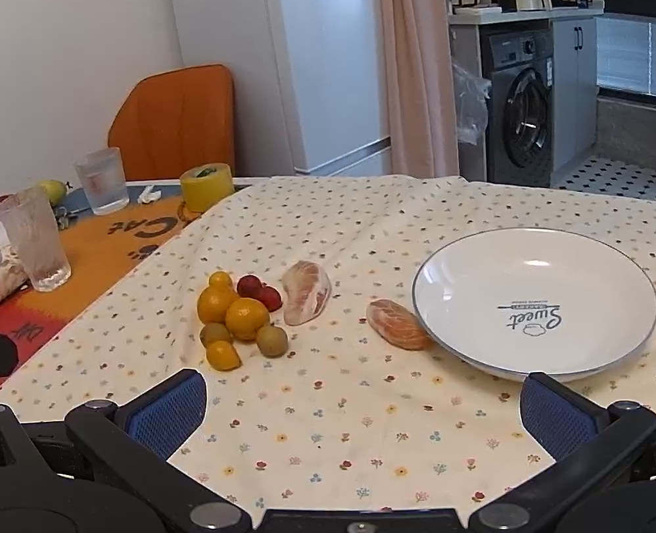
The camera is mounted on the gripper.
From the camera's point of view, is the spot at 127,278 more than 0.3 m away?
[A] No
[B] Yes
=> [B] Yes
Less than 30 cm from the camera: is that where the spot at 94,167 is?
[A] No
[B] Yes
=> [A] No
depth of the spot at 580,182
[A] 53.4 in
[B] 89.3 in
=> [B] 89.3 in
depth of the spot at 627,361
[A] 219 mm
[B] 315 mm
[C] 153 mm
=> [B] 315 mm
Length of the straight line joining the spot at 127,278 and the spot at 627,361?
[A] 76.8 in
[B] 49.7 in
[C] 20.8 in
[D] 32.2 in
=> [C] 20.8 in
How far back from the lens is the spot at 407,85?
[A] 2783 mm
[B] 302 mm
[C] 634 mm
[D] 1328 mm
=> [D] 1328 mm
